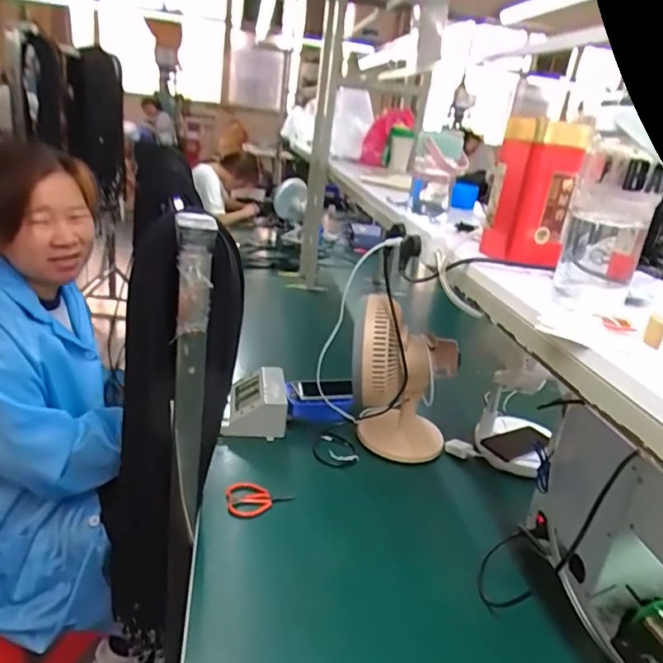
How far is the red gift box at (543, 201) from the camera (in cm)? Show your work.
Opposite edges: (551, 121), (516, 262)
Real size parallel to the image plane ≈ 19.5 cm
Size in the image = √((551 − 516)² + (262 − 121)²) = 145 px
Focal length ≈ 540 px
Distance from the camera = focal length × real size ÷ size in the image = 540 × 19.5 ÷ 145 = 72.6 cm
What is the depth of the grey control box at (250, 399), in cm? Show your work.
Opposite edges: (267, 366), (267, 441)
Real size parallel to the image plane ≈ 16.3 cm
Size in the image = 441 − 366 = 75 px
Distance from the camera = focal length × real size ÷ size in the image = 540 × 16.3 ÷ 75 = 117.4 cm
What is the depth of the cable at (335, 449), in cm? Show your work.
Opposite edges: (314, 440), (357, 462)
Real size parallel to the image plane ≈ 9.9 cm
Size in the image = √((357 − 314)² + (462 − 440)²) = 48 px
Distance from the camera = focal length × real size ÷ size in the image = 540 × 9.9 ÷ 48 = 111.4 cm
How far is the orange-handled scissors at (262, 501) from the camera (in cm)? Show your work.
Opposite edges: (225, 498), (294, 498)
Real size parallel to the image plane ≈ 12.1 cm
Size in the image = 294 − 225 = 69 px
Distance from the camera = focal length × real size ÷ size in the image = 540 × 12.1 ÷ 69 = 94.7 cm
